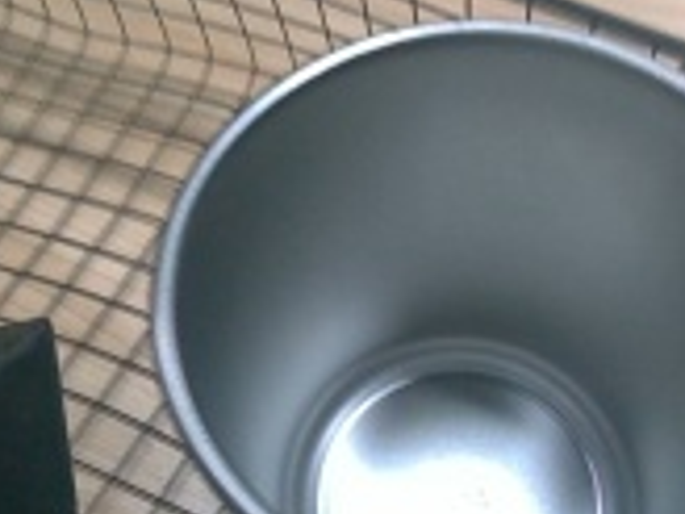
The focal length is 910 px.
Is it point (494, 160) or the mug located at (499, 348) that's farther from the camera?
Answer: The mug located at (499, 348)
Estimate how far from the lens point (206, 52) is. A rough figure will do.
Answer: 276 mm
Which lies at the greater depth: point (494, 227) or point (219, 252)?
Answer: Point (494, 227)
Looking at this photo, is point (119, 252) or point (490, 415) farther from where the picture was taken?
Answer: Point (119, 252)
distance camera point (127, 432)
A rough figure will do.
Answer: 214 mm
What's the 3D distance the mug located at (499, 348) to point (490, 415)? A rough figure will do.
Answer: 16 mm
